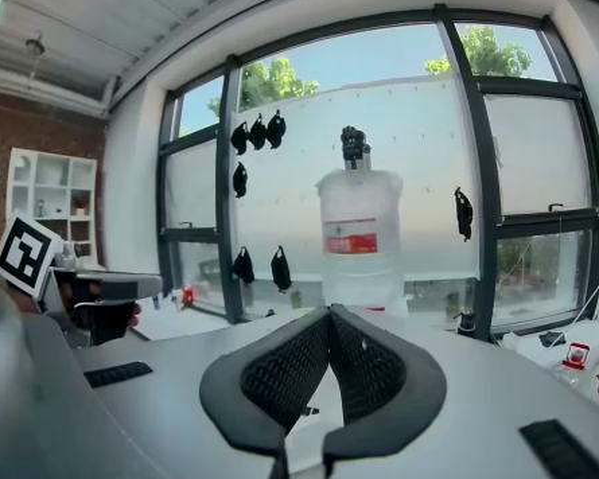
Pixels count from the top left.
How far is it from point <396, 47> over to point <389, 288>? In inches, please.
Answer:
58.9 in.
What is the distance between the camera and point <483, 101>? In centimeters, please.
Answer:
69.3 cm.
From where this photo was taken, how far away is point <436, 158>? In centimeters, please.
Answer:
90.5 cm.
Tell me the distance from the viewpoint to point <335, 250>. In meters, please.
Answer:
0.589 m.
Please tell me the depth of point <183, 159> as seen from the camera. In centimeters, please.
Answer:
171.9 cm.
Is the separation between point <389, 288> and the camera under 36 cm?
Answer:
No.
